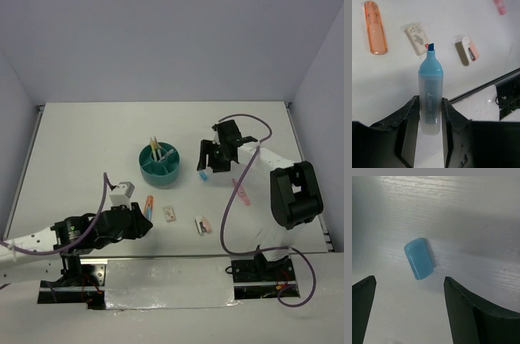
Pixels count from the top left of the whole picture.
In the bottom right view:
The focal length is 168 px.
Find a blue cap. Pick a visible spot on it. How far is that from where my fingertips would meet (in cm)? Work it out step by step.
Where the fingertips would meet: at (408, 280), depth ~ 14.9 cm
Blue cap: at (419, 258), depth ~ 17.4 cm
Forward = object depth - fingertip depth = 17.4 - 14.9 = 2.5 cm
Right of the fingertips ~ 1.0 cm
Down from the fingertips ~ -1.9 cm
Straight-line distance = sqrt(forward**2 + right**2 + down**2) = sqrt(2.5**2 + 1.0**2 + (-1.9)**2) = 3.3 cm
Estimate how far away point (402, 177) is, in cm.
16.2
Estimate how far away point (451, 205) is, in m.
0.157
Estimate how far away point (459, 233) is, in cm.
16.5
